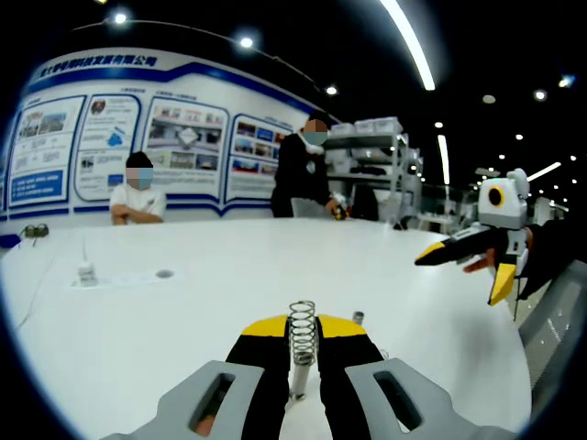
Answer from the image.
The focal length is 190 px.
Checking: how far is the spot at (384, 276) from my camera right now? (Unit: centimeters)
About 41.3 cm.
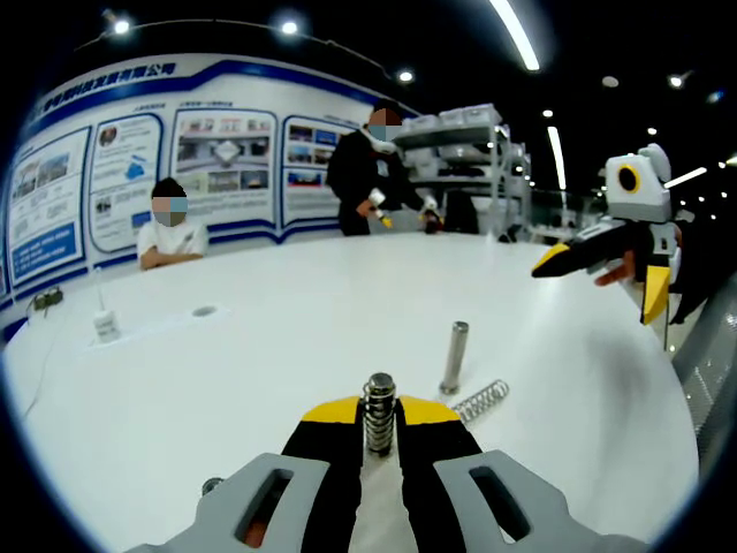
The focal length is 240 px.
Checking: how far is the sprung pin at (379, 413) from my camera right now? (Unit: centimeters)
About 10.6 cm.
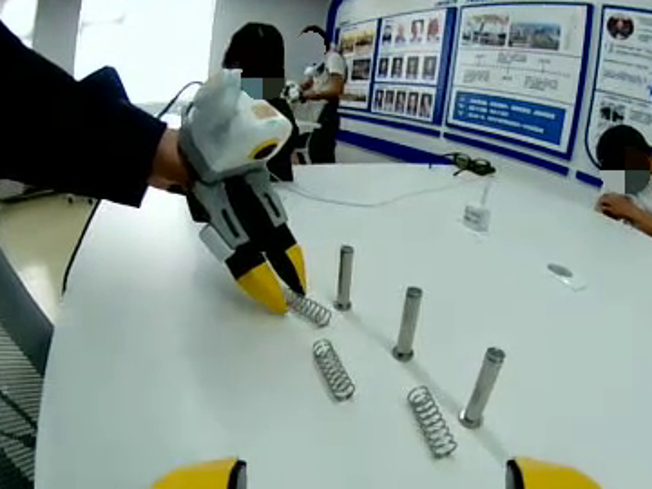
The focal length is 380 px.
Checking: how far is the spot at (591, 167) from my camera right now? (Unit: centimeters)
About 182.0 cm.
